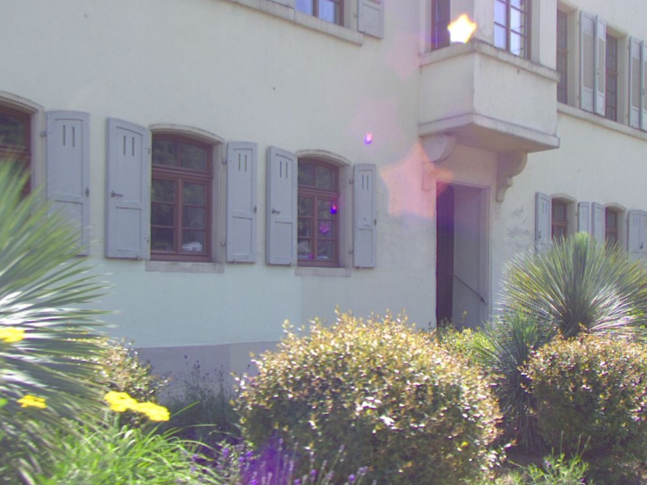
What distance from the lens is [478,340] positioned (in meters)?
5.73

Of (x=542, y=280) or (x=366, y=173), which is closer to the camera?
(x=542, y=280)

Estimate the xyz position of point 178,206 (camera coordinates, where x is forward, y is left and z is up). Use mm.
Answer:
(8040, 1727, 417)

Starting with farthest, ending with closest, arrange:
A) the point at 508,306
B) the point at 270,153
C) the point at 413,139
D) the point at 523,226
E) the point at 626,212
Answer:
the point at 626,212 → the point at 523,226 → the point at 413,139 → the point at 270,153 → the point at 508,306

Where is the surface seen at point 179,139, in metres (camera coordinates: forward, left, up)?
(8.09, 1.72, 1.18)

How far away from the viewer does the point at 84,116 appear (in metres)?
7.10

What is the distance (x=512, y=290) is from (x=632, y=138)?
1140cm

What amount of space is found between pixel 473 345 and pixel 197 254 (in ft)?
12.6

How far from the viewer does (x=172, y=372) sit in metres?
7.67

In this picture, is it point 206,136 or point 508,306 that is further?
point 206,136

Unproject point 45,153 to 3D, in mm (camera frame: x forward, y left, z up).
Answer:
(6865, 2855, 873)

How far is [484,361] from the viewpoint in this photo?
5785mm

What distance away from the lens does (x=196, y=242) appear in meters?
8.26

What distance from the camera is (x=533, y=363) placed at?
465 centimetres

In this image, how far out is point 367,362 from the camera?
32.1 ft

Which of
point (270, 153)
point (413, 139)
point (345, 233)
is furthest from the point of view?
point (413, 139)

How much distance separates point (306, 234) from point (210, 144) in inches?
73.8

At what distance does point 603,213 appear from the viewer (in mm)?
14582

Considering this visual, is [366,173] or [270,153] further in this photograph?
[366,173]

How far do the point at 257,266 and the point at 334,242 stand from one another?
1.61 meters

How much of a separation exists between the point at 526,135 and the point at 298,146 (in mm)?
4048

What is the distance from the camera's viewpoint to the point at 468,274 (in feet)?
40.6

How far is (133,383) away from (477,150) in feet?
23.4
